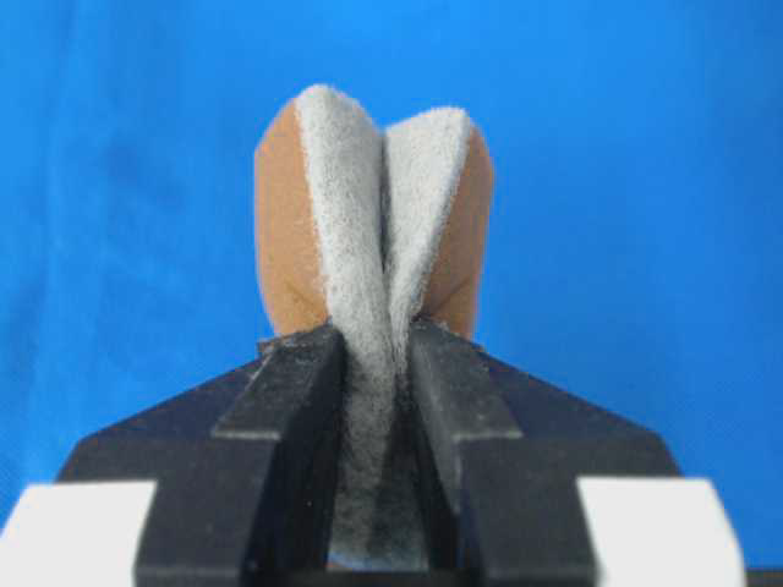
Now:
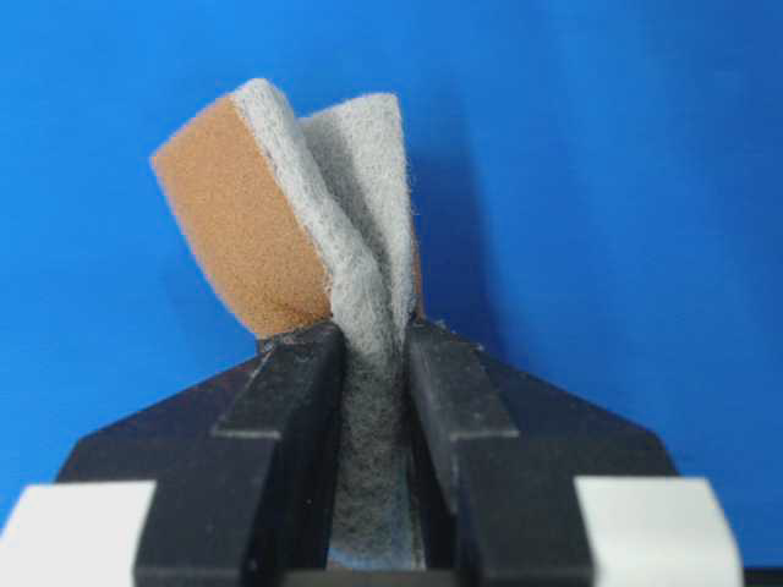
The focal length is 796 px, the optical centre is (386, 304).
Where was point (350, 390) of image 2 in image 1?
moved
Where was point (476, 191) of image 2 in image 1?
out of view
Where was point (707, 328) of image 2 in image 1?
out of view
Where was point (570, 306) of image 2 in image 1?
out of view
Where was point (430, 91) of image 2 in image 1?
out of view
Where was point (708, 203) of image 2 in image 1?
out of view
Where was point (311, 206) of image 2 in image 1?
moved
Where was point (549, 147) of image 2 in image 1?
out of view
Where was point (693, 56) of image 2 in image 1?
out of view
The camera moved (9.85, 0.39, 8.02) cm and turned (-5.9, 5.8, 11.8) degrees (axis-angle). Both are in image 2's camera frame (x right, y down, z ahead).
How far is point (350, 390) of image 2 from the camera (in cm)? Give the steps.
Same point in image 1: it moved, so can't triangulate
Depth by eye: about 14.9 cm
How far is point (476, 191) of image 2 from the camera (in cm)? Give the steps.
Same point in image 1: out of view, so can't triangulate
Depth by eye: about 19.2 cm
